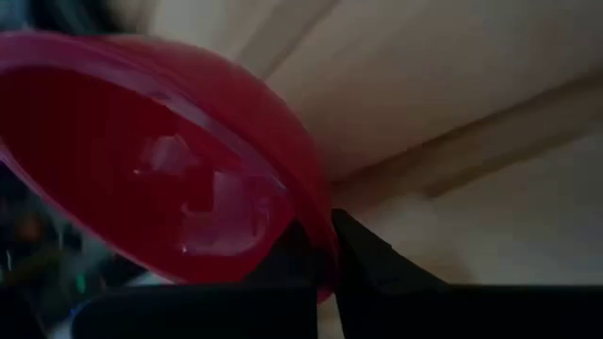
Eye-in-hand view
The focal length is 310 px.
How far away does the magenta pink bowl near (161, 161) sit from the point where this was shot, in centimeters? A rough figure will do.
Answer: 14
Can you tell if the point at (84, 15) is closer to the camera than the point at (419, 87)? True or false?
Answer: False.
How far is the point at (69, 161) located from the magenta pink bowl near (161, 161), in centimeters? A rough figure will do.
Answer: 3
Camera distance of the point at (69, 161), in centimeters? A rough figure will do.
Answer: 12
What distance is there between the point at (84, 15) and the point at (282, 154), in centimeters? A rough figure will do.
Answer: 19
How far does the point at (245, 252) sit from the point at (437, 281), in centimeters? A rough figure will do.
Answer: 9
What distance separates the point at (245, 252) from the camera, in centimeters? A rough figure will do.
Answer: 14
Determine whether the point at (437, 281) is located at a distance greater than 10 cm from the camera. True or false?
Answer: False.
